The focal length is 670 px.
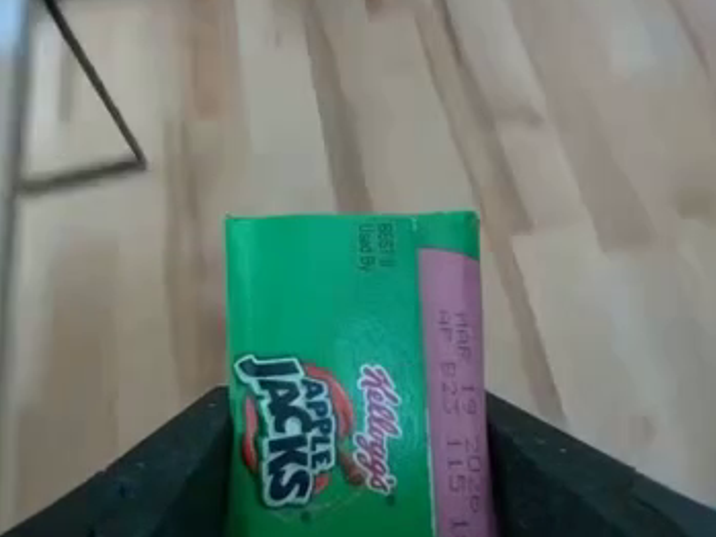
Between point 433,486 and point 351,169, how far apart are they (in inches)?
12.61

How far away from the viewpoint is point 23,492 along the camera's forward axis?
316 millimetres

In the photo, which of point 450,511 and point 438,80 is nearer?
point 450,511

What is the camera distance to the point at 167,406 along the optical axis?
13.11 inches

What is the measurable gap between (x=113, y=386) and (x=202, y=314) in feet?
0.198

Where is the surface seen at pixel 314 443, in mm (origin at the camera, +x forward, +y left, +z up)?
(85, 6, -23)

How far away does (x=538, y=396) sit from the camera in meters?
0.324

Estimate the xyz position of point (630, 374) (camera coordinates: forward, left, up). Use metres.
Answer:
(0.326, -0.128, -0.051)

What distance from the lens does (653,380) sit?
0.324 metres

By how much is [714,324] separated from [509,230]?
107 millimetres

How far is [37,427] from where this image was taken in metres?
0.332

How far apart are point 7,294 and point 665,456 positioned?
282 mm

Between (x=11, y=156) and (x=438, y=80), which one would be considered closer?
(x=11, y=156)

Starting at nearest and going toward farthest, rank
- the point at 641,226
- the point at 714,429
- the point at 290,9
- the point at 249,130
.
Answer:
the point at 714,429 < the point at 641,226 < the point at 249,130 < the point at 290,9

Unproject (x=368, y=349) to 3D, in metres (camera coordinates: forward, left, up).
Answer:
(0.090, -0.001, -0.011)

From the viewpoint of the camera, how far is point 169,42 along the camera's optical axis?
45.6 cm

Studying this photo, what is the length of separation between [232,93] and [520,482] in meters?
0.386

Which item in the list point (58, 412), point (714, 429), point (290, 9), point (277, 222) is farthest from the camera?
point (290, 9)

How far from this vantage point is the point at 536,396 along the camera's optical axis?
1.064 ft

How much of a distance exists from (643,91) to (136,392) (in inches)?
13.05

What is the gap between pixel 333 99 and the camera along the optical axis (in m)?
0.419

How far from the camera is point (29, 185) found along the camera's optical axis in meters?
0.408
